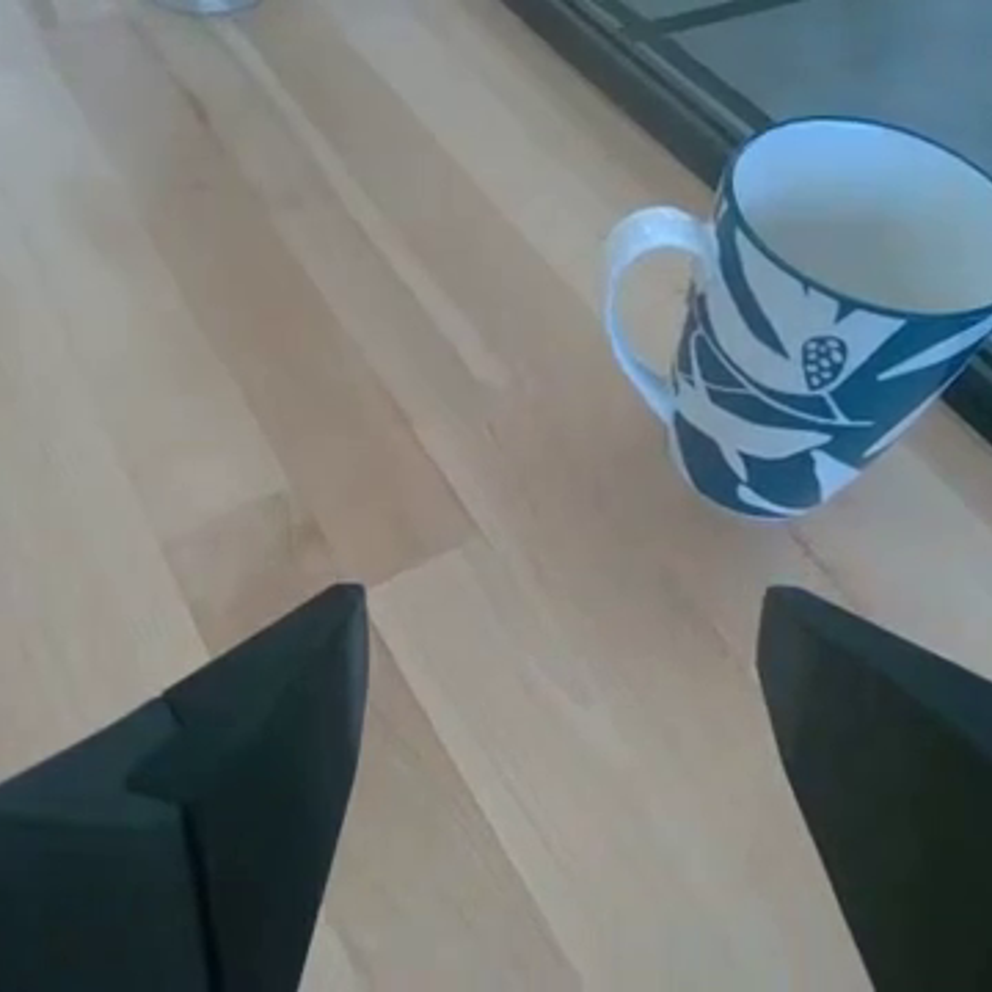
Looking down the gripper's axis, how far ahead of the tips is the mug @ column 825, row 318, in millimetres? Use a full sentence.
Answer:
Ignoring sideways offset, the mug @ column 825, row 318 is ahead of the fingertips along the tool axis by 135 millimetres.
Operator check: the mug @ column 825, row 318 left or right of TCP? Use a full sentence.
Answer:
With the gripper as reference, the mug @ column 825, row 318 sits to the right.
